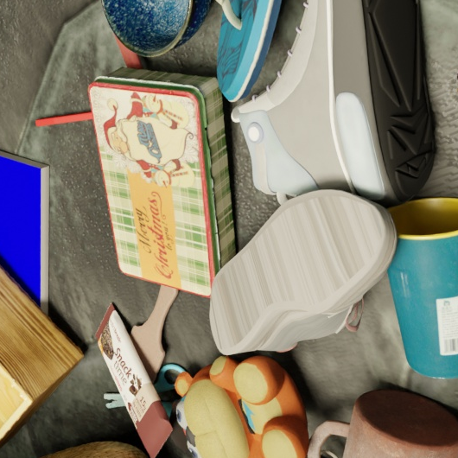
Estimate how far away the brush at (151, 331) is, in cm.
81.9
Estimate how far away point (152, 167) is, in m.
0.69
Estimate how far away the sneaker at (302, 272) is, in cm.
63.3
